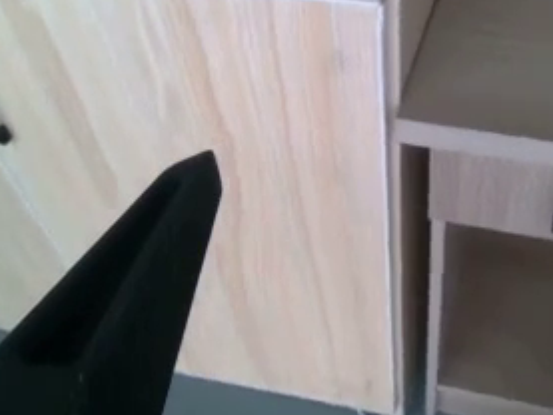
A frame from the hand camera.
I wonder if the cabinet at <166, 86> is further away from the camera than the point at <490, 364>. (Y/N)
N

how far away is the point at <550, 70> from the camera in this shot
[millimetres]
569 millimetres

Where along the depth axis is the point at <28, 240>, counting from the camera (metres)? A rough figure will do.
0.95 metres

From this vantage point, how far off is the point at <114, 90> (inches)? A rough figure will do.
26 inches

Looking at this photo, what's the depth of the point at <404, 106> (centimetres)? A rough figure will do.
56 centimetres

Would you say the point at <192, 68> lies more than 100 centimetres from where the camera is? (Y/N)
N

